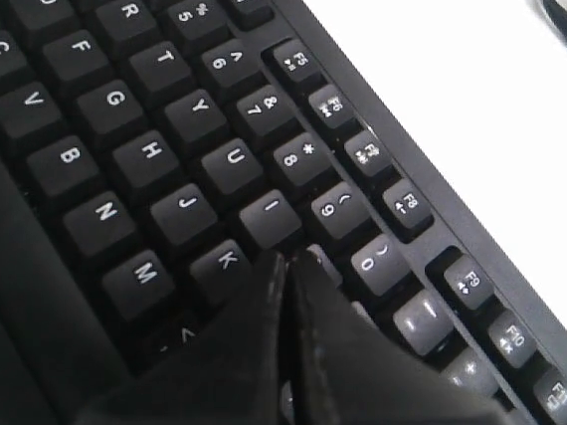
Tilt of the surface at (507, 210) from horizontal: 0°
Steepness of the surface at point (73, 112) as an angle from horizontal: 29°
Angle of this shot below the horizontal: 69°
